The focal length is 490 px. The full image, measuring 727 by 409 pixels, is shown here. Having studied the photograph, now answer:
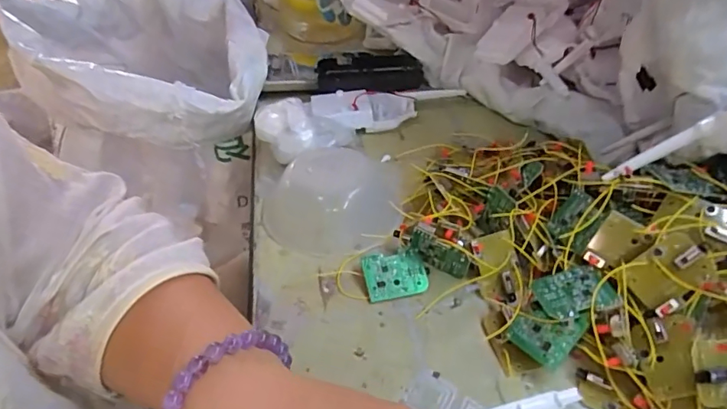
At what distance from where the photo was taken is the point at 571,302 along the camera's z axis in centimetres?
28.3

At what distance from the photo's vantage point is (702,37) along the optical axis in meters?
0.28

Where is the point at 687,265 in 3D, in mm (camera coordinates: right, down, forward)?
(183, 34, 275)

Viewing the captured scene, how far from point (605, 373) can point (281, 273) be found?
21.5 cm

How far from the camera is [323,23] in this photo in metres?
0.67

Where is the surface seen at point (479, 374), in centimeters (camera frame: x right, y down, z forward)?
(7.0, 10.2, 29.3)

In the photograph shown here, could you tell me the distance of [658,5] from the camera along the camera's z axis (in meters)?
0.31

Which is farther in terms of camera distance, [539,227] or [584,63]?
[584,63]

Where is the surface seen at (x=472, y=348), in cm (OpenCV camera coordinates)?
(6.8, 9.0, 30.5)

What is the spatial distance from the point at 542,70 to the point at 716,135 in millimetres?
225

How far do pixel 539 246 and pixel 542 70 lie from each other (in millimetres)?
233

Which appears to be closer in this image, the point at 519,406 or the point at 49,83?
the point at 519,406

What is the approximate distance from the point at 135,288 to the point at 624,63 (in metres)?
0.37

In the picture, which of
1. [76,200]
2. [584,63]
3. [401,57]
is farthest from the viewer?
[401,57]

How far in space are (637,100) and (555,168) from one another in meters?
0.09

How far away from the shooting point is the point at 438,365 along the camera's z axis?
11.67 inches

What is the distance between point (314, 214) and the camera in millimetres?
378

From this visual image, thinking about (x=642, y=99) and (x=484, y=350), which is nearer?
(x=484, y=350)

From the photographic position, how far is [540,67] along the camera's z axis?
1.609 feet

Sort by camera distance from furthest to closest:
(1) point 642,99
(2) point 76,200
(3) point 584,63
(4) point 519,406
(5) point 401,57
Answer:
(5) point 401,57
(3) point 584,63
(1) point 642,99
(2) point 76,200
(4) point 519,406

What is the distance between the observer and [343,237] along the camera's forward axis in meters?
0.37

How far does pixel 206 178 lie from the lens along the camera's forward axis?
535 millimetres

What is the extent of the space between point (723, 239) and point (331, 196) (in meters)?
0.25
